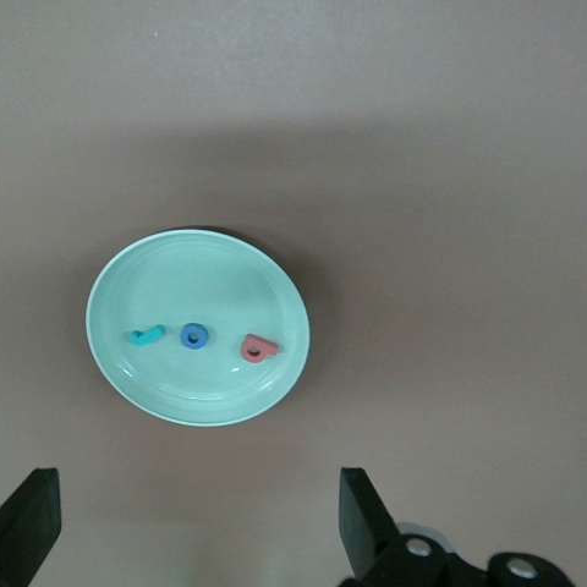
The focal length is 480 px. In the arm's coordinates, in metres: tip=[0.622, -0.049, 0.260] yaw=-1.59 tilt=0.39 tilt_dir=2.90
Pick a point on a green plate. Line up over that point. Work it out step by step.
Green plate: pixel (111, 367)
Spot straight below the gripper: (242, 242)
Error right in the picture ~ -0.125 m
Error up in the picture ~ -0.125 m
Picture right, in the arm's axes = (cos(yaw), sin(yaw)) = (cos(-1.59), sin(-1.59)) = (-0.019, -1.000)
Picture up, in the arm's axes = (-sin(yaw), cos(yaw)) = (1.000, -0.019)
Move = error right * picture right + error up * picture up = -0.125 * (-0.019, -1.000) + (-0.125) * (1.000, -0.019) = (-0.123, 0.127) m
Goal = tip + move = (0.622, -0.049) + (-0.123, 0.127) = (0.499, 0.078) m
Distance to move = sqrt((-0.123)**2 + 0.127**2) = 0.177 m
Lined up before the move (within 0.02 m)? 0.177 >= 0.02, so no
